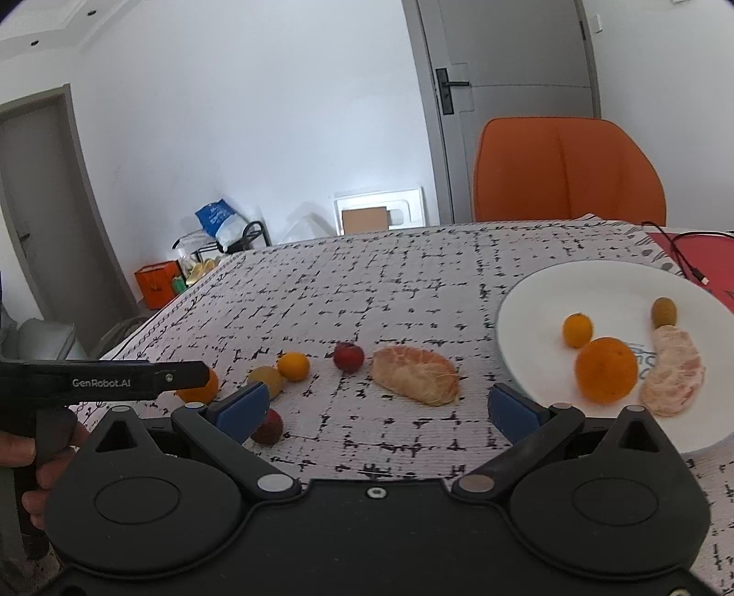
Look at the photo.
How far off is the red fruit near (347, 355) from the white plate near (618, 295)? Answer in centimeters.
Somewhere around 24 cm.
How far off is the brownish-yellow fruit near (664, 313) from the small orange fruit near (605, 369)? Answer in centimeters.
Somewhere around 11 cm.
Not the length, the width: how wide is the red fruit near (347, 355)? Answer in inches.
Around 1 in across.
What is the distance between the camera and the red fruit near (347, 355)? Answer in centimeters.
26 cm or so.
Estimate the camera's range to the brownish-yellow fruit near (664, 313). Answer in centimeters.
The camera is 20 cm from the brownish-yellow fruit near (664, 313).
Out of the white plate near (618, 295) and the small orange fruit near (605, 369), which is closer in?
The small orange fruit is closest.
